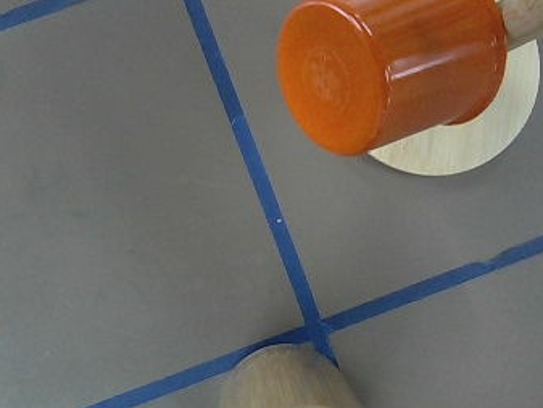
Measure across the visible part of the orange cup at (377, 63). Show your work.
Real span ~ 9.6 cm
Edges: (285, 99), (500, 16)
Span in pixels = sqrt((500 - 285)**2 + (99 - 16)**2) = 230 px
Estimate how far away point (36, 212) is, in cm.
44.6
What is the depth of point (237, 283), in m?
0.452
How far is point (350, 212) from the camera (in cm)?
45.6
